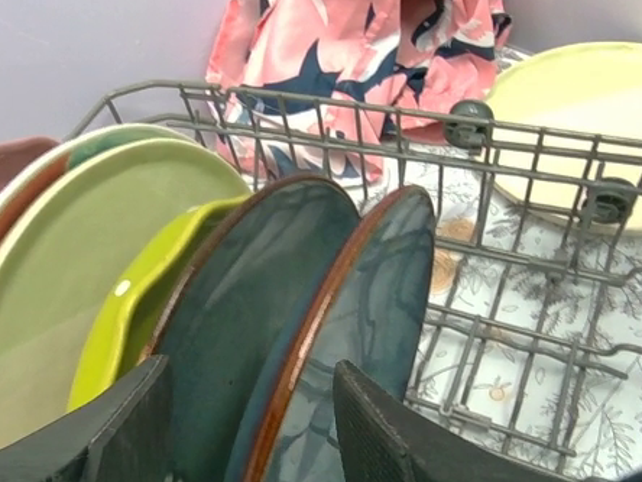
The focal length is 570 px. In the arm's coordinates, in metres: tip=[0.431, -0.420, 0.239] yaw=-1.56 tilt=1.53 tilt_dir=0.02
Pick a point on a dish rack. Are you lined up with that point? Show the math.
Dish rack: at (579, 361)
Where the gripper would land if lowered straight down: (256, 388)
Gap right in the image: about 0.159 m
Gap up in the image: about 0.097 m
Image right, in the arm's axes = (cos(yaw), sin(yaw)) = (cos(-1.56), sin(-1.56)) = (0.011, -1.000)
Image up, in the arm's axes = (-sin(yaw), cos(yaw)) = (1.000, 0.011)
Move = gap right * image right + gap up * image up = 0.159 * (0.011, -1.000) + 0.097 * (1.000, 0.011) = (0.099, -0.158) m
Target = tip + move = (0.431, -0.420) + (0.099, -0.158) = (0.530, -0.578) m
Length of the move = sqrt(0.099^2 + (-0.158)^2) = 0.186 m
Lined up (within 0.02 m)? 0.186 >= 0.02, so no
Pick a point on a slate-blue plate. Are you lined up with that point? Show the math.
Slate-blue plate: at (271, 254)
Where the gripper would land if lowered straight down: (256, 388)
Gap right in the image: about 0.002 m
Gap up in the image: about 0.065 m
Image right, in the arm's axes = (cos(yaw), sin(yaw)) = (cos(-1.56), sin(-1.56)) = (0.011, -1.000)
Image up, in the arm's axes = (-sin(yaw), cos(yaw)) = (1.000, 0.011)
Move = gap right * image right + gap up * image up = 0.002 * (0.011, -1.000) + 0.065 * (1.000, 0.011) = (0.065, -0.001) m
Target = tip + move = (0.431, -0.420) + (0.065, -0.001) = (0.496, -0.421) m
Length of the move = sqrt(0.065^2 + (-0.001)^2) = 0.065 m
Lined up (within 0.02 m)? 0.065 >= 0.02, so no
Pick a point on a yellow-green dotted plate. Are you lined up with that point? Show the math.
Yellow-green dotted plate: at (49, 278)
Where the gripper would land if lowered straight down: (256, 388)
Gap right in the image: about -0.086 m
Gap up in the image: about 0.065 m
Image right, in the arm's axes = (cos(yaw), sin(yaw)) = (cos(-1.56), sin(-1.56)) = (0.011, -1.000)
Image up, in the arm's axes = (-sin(yaw), cos(yaw)) = (1.000, 0.011)
Move = gap right * image right + gap up * image up = -0.086 * (0.011, -1.000) + 0.065 * (1.000, 0.011) = (0.064, 0.087) m
Target = tip + move = (0.431, -0.420) + (0.064, 0.087) = (0.495, -0.333) m
Length of the move = sqrt(0.064^2 + 0.087^2) = 0.108 m
Lined up (within 0.02 m)? 0.108 >= 0.02, so no
